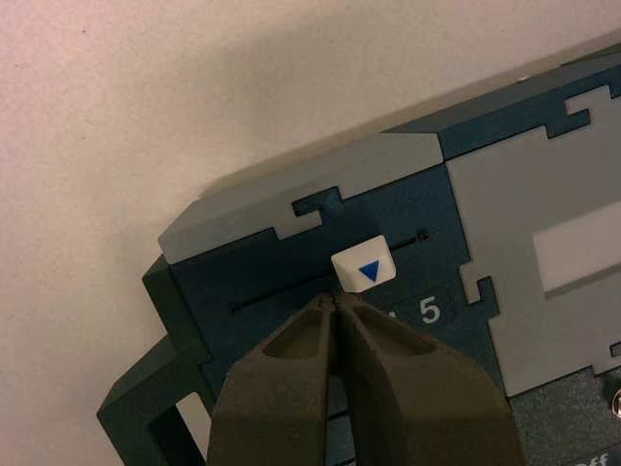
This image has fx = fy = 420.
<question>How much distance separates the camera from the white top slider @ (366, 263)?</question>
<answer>Approx. 14.1 cm.</answer>
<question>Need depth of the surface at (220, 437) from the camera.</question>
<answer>Approx. 6.9 cm.</answer>
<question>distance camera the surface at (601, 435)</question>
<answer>Approx. 17.6 cm.</answer>
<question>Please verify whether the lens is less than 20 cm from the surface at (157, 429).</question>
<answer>Yep.</answer>
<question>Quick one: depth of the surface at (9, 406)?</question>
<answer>Approx. 23.3 cm.</answer>
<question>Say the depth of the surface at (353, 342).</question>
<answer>Approx. 10.7 cm.</answer>
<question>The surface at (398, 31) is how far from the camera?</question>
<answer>Approx. 21.3 cm.</answer>
